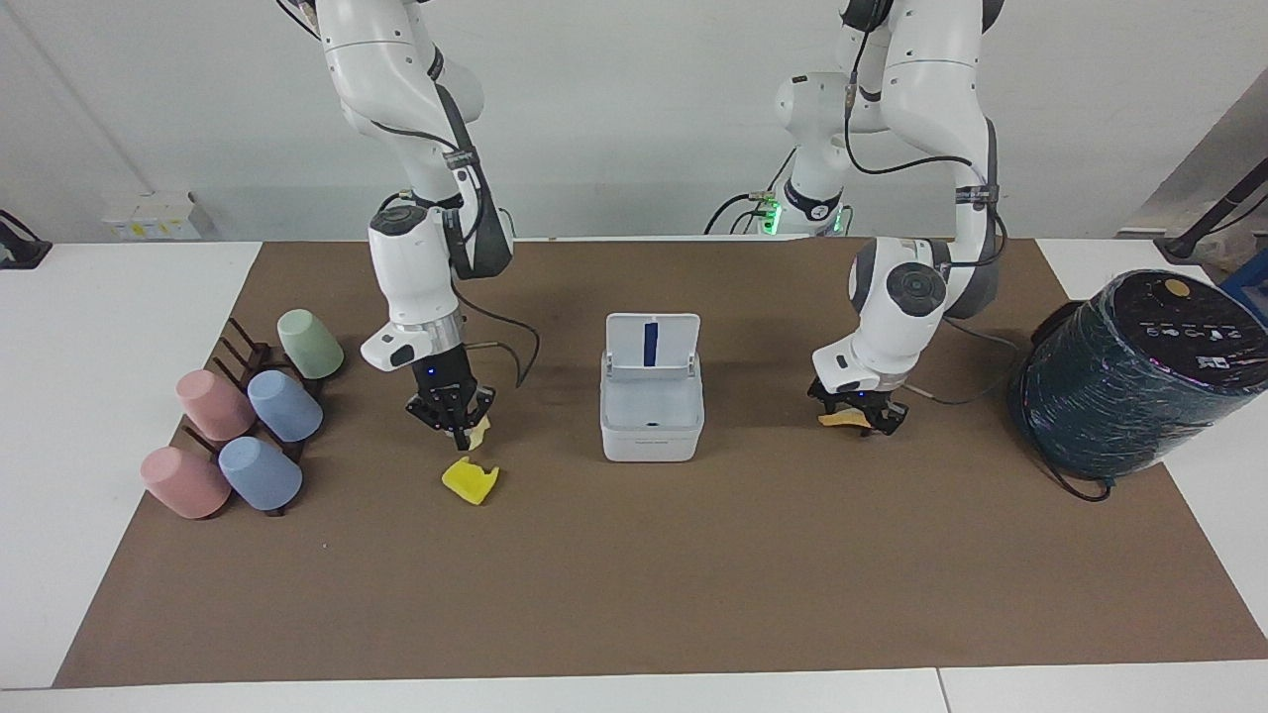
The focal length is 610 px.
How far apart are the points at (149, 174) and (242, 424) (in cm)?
135.4
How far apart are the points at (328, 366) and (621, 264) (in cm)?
55.8
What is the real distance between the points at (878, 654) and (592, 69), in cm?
147.3
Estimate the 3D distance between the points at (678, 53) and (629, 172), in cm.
39.4
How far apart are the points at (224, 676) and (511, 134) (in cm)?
145.0
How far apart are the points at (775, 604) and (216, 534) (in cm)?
79.9
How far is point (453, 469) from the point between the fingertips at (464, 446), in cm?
4.0
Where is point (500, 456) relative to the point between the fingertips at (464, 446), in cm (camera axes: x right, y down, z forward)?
4.7, 2.1, 3.6
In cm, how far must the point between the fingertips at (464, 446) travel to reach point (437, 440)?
7.5
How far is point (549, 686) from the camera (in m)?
0.77
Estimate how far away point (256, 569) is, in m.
0.84
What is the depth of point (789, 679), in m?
0.78
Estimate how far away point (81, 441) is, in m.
0.95
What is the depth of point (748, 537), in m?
0.89
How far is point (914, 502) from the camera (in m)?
0.92
